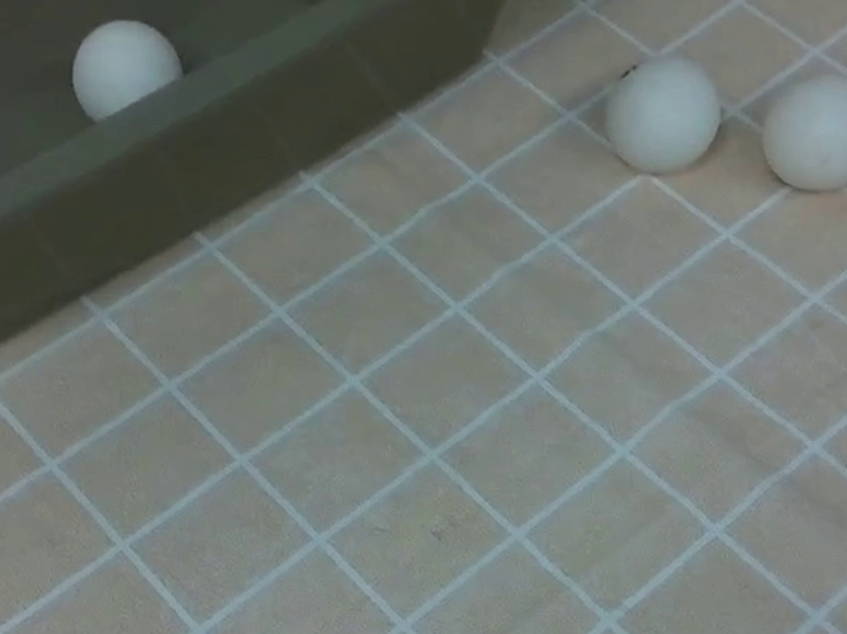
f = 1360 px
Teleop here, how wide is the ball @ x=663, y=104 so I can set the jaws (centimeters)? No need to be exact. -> Roughly 4 cm
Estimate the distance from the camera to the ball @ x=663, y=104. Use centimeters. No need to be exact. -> Roughly 48 cm
